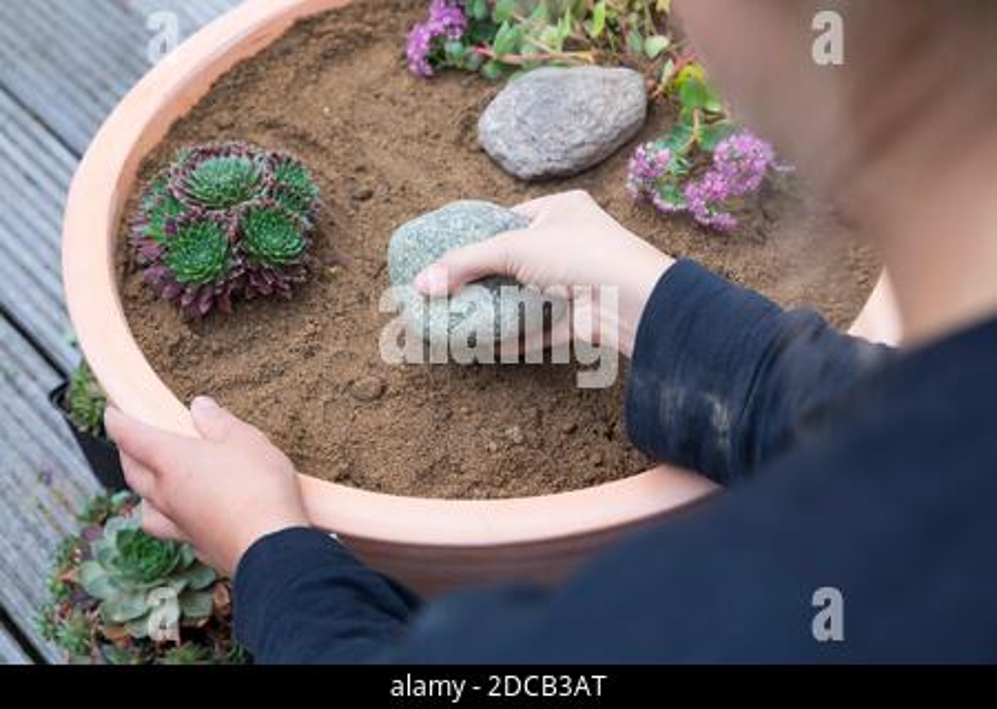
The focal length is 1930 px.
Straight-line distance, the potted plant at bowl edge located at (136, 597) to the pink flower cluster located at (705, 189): 17.1 inches.
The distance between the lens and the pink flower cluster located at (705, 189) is 47.6 inches.
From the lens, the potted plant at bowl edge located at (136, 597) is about 46.8 inches away.
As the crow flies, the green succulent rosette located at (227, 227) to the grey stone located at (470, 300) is 6.4 inches.
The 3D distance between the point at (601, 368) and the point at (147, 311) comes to 11.1 inches.
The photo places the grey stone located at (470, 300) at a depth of 44.4 inches.
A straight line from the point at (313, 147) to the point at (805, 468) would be 26.1 inches long.
